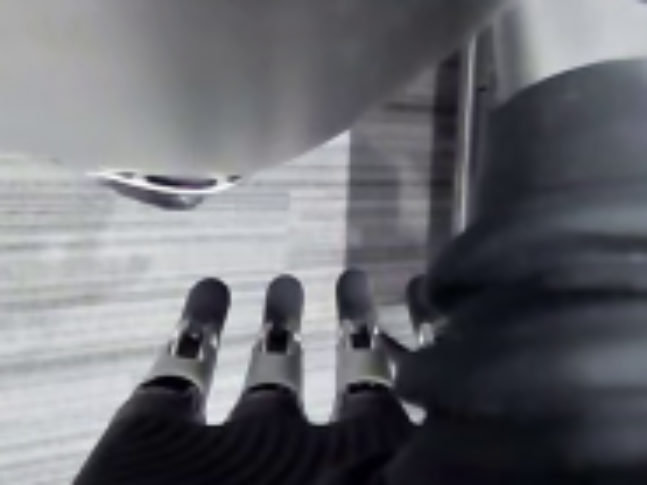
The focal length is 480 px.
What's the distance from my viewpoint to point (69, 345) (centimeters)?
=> 53.4
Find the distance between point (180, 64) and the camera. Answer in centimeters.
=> 11.7
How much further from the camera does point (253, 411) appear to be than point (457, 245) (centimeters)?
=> 3.0
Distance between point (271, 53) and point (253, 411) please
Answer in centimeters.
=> 9.0
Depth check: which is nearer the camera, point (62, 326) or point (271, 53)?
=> point (271, 53)
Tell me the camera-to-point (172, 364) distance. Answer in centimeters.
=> 12.2
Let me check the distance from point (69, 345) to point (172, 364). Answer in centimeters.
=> 48.8
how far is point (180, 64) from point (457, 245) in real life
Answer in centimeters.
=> 8.9
